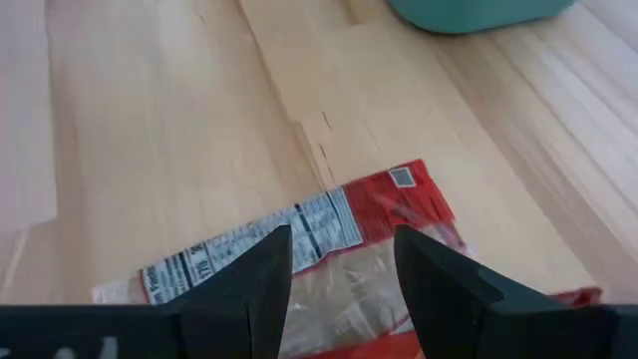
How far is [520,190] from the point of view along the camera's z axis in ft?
0.601

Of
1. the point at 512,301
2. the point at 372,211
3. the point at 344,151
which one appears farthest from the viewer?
the point at 344,151

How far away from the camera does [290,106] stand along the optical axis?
20.5 cm

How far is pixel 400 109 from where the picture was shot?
0.206 m

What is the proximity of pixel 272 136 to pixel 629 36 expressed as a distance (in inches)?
10.95

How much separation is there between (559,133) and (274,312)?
0.704ft

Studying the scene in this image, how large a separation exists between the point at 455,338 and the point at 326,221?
0.341 ft

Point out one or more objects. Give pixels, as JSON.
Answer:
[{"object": "single flat bag", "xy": [298, 248]}]

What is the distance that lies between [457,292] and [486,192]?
0.134m

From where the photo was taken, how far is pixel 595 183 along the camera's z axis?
18.6 centimetres

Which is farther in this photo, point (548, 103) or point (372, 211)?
point (548, 103)

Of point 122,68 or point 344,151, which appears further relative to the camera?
point 122,68

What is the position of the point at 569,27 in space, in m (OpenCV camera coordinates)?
(0.193, -0.118, 0.243)

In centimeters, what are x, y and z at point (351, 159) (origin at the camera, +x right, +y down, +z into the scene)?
(2.0, -1.3, 18.9)

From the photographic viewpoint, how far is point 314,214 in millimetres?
171

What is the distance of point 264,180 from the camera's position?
181 millimetres

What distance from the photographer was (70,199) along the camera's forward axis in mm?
173

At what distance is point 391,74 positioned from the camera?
218 millimetres
